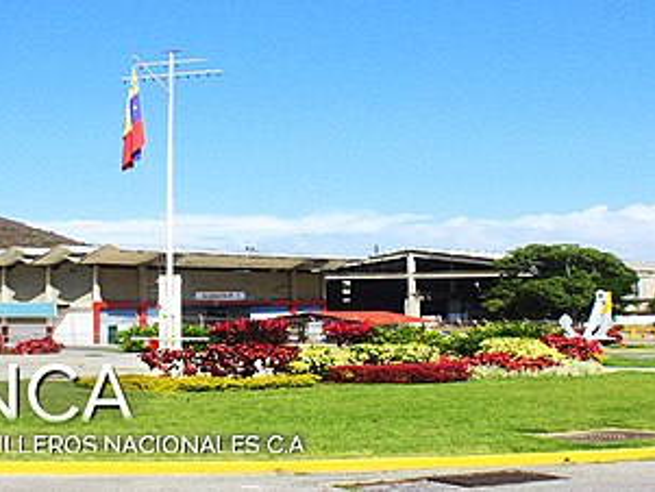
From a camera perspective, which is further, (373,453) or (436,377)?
(436,377)

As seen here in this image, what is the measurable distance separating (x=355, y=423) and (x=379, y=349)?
11.8 m

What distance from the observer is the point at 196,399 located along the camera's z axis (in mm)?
22701

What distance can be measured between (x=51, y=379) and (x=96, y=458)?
50.7ft

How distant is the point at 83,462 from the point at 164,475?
1.05 metres

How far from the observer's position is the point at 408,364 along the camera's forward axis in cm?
2804

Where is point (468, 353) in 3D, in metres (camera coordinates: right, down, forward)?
(3.61, 2.75, 34.32)

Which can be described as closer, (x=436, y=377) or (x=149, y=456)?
(x=149, y=456)

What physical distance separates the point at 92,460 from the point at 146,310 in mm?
61715

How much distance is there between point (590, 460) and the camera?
14.0m

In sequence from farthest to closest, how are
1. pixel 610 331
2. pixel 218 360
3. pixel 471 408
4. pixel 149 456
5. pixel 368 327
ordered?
pixel 610 331
pixel 368 327
pixel 218 360
pixel 471 408
pixel 149 456

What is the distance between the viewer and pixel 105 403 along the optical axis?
20.6m

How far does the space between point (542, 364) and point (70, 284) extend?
45.8 meters

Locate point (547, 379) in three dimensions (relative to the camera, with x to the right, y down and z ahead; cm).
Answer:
(471, 287, 2891)

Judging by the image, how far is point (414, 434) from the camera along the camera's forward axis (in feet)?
54.0

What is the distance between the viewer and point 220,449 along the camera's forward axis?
14.9 m

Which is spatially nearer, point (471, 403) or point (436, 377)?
point (471, 403)

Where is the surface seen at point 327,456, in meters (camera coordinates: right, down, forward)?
(0.00, 2.22, 14.15)

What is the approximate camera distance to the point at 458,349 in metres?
34.8

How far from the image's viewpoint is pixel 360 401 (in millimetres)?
22083

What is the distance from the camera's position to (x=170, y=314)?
108 feet

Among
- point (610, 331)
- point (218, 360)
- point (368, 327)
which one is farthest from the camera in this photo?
point (610, 331)

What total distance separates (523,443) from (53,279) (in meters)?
60.1
